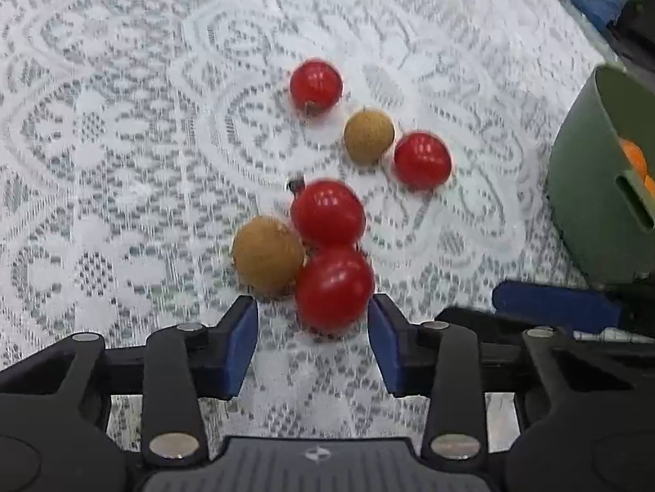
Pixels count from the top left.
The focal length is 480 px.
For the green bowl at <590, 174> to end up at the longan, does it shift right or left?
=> left
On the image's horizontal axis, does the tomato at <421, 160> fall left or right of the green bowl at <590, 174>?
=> left
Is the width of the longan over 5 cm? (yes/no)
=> no
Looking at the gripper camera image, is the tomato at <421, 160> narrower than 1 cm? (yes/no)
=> no
